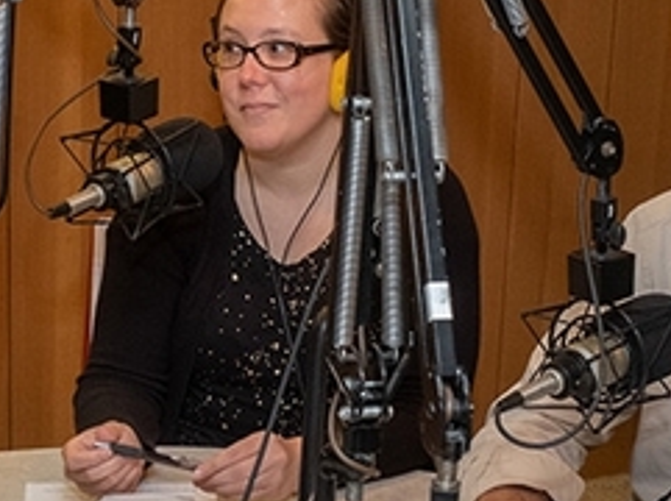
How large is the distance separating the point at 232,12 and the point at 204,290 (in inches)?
15.2

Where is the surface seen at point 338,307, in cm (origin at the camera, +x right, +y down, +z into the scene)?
(0, 5, 154)

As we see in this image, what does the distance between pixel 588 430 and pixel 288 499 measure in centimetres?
46

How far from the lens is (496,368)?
3991 mm

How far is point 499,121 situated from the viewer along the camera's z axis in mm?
3861

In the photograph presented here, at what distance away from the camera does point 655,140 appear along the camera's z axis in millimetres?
4114

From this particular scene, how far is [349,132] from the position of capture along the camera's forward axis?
1.52 meters

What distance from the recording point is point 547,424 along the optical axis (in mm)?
2389

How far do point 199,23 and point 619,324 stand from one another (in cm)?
182

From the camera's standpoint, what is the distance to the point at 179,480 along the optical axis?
232 centimetres

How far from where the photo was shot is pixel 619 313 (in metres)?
1.71

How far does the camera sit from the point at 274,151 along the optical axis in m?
2.60

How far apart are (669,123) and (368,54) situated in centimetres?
276

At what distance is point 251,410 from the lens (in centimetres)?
264

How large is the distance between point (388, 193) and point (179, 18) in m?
1.97

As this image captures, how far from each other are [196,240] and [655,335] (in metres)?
1.07

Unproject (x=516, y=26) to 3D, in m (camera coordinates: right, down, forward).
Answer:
(0.14, -0.18, 1.52)

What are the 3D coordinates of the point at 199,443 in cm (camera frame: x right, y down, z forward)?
(-19, 27, 266)
